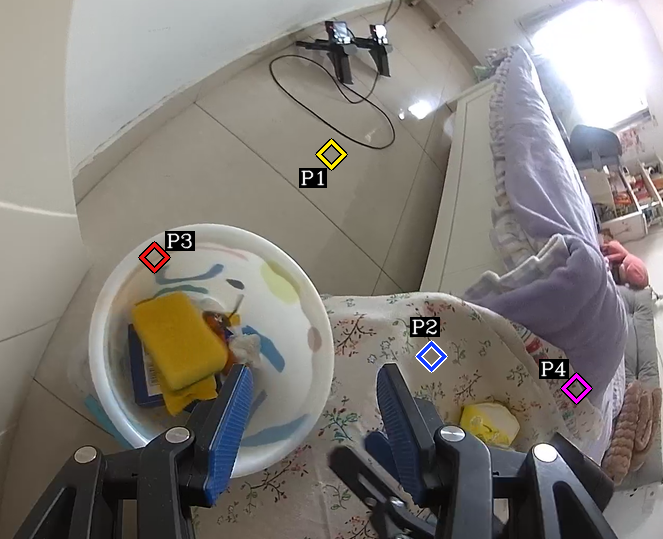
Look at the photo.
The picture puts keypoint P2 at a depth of 34.2 centimeters.
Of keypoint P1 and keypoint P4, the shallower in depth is keypoint P4.
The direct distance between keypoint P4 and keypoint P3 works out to 51.7 centimeters.
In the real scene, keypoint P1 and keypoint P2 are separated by 63.6 centimeters, point to point.
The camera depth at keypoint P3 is 22.4 centimeters.
